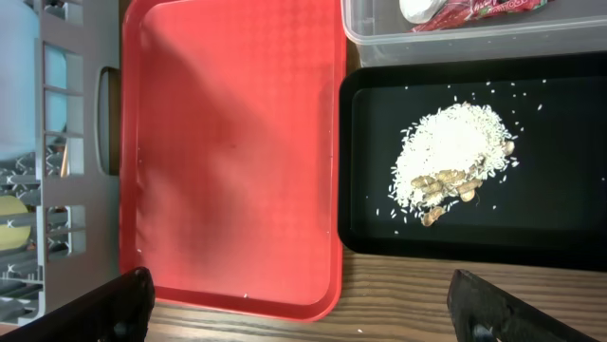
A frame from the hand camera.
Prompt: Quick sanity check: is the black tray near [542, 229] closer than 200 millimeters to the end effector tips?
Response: No.

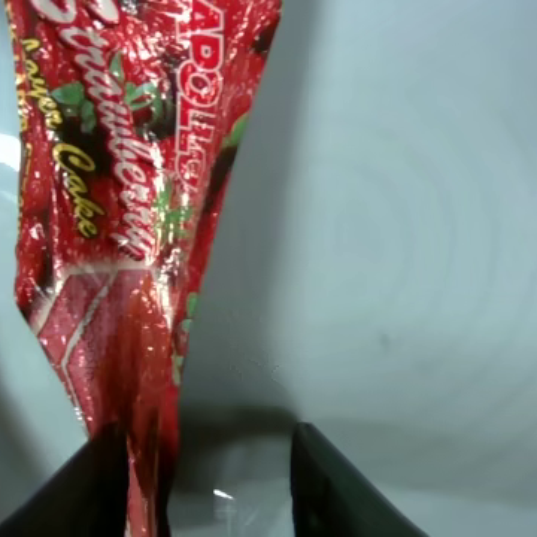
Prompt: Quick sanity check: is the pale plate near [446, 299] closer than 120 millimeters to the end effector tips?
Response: Yes.

